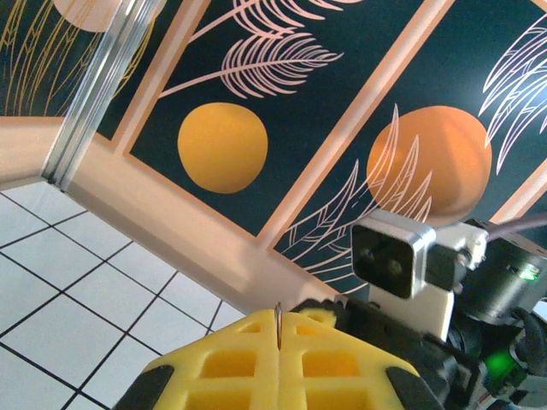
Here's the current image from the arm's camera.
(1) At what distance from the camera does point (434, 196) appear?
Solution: approx. 64.7 cm
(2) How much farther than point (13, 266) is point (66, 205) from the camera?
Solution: approx. 16.6 cm
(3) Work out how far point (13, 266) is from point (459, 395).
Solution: approx. 50.2 cm
